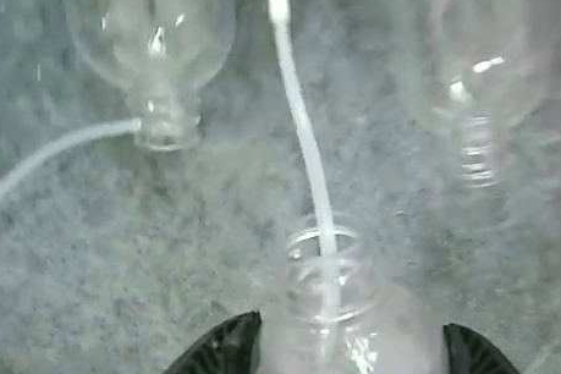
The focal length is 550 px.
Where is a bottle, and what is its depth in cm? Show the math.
Position in the image: (150, 15)
Edges: (80, 51), (227, 51)
Size in the image = 227 - 80 = 147 px
Physical size ≈ 4.5 cm
Depth = focal length × physical size / size in the image = 550 × 4.5 / 147 = 16.8 cm
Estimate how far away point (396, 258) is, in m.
0.199
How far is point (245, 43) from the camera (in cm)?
17.0
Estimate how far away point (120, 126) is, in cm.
17.8
